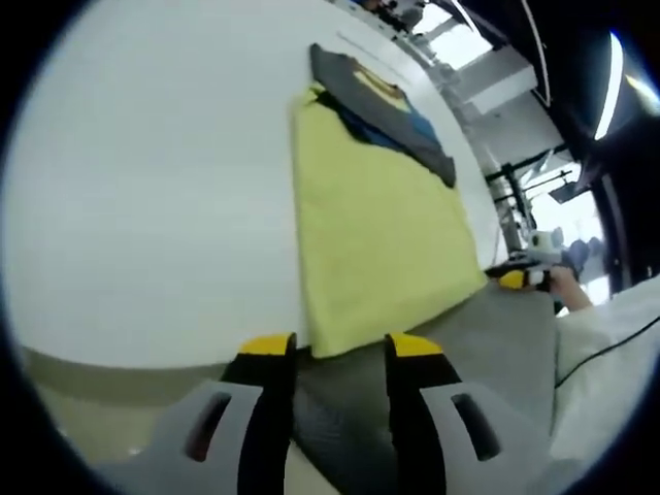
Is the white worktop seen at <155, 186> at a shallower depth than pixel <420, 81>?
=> yes
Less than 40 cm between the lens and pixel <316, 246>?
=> yes
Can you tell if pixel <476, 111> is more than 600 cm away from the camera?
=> no
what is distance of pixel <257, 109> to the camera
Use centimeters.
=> 15.2 cm
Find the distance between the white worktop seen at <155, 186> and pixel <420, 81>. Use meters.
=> 0.914 m
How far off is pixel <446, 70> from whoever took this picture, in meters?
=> 1.764 m
